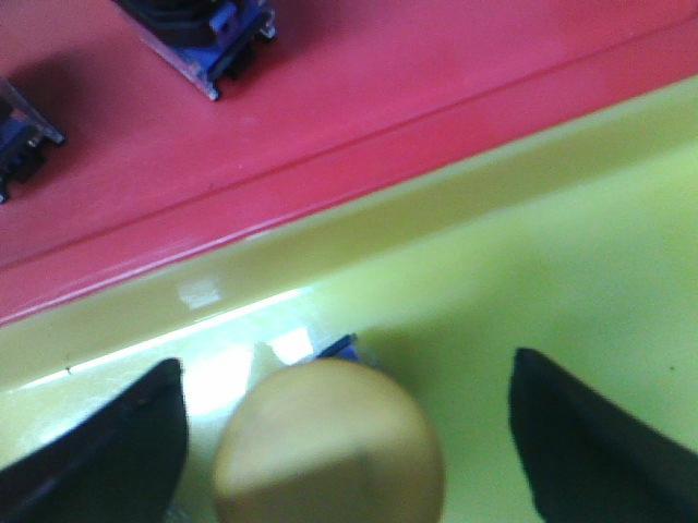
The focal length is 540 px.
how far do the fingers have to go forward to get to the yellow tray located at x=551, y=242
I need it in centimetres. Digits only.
5.4
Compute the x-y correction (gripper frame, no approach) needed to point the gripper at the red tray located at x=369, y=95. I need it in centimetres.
0.4 to the right, 5.7 up
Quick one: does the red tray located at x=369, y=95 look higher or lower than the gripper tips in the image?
higher
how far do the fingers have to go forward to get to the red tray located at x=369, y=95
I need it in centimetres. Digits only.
7.9
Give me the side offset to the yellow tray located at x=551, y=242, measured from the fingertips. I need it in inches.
2.3 to the right
